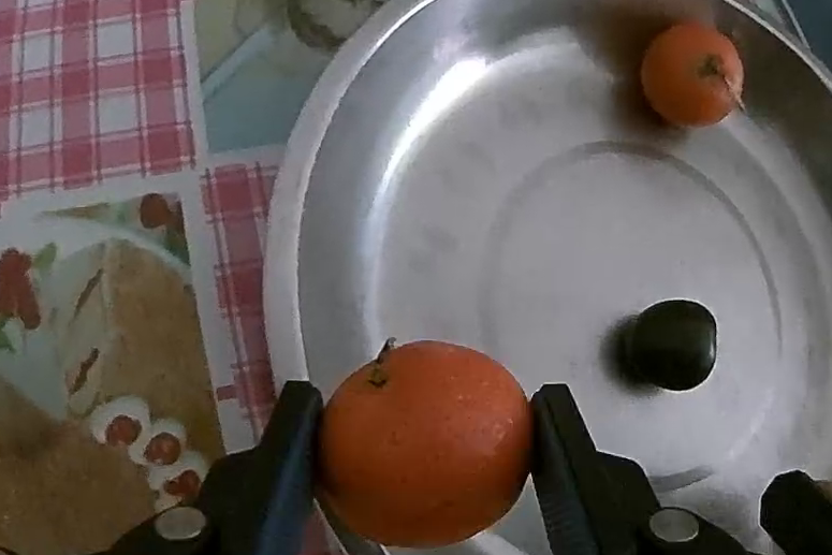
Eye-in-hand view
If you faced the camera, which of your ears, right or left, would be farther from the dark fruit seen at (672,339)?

right

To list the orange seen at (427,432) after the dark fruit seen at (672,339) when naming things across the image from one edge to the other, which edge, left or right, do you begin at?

right

